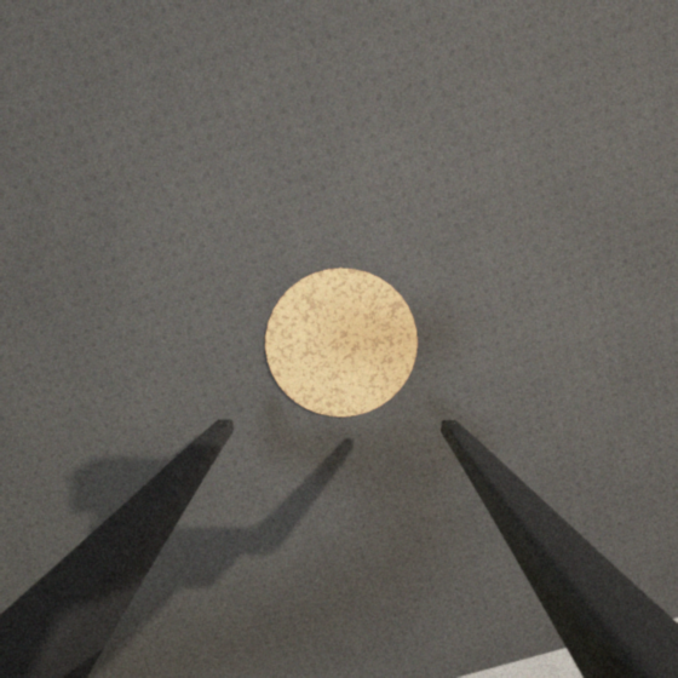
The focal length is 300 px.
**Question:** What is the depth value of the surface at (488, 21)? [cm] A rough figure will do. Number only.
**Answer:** 16

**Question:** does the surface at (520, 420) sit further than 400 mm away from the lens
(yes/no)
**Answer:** No

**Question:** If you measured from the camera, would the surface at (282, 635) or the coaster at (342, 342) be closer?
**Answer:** coaster at (342, 342)

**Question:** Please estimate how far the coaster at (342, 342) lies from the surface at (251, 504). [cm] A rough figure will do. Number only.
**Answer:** 14

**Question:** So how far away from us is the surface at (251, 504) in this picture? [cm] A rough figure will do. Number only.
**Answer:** 22

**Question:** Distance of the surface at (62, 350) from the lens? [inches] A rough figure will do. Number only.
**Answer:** 7

